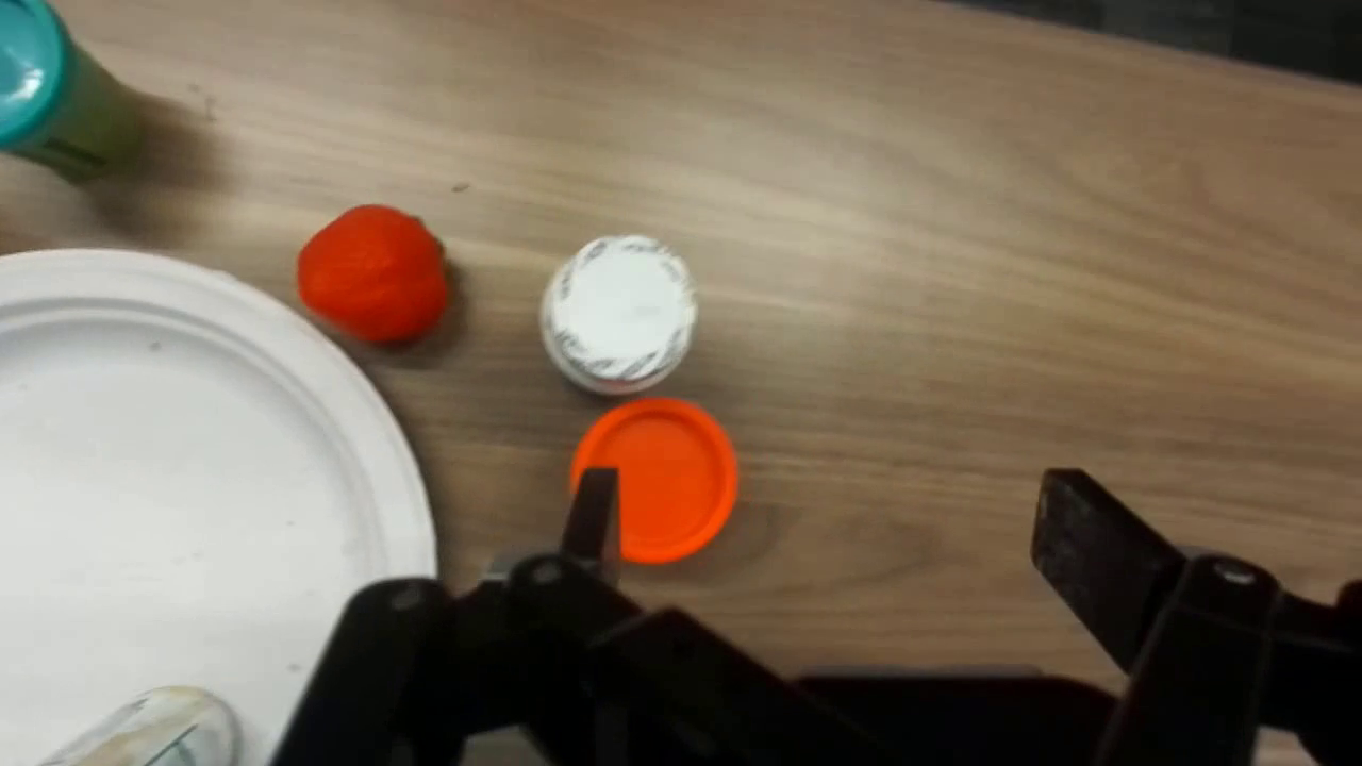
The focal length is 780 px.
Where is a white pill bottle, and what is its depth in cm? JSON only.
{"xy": [621, 313], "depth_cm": 21.0}
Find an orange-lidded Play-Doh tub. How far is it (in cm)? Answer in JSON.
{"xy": [682, 480], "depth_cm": 24.5}
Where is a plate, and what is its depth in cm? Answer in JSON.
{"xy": [395, 489], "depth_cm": 26.3}
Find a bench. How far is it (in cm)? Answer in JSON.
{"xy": [959, 350], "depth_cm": 31.2}
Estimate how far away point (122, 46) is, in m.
0.27
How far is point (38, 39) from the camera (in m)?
0.22
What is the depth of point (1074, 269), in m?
0.32
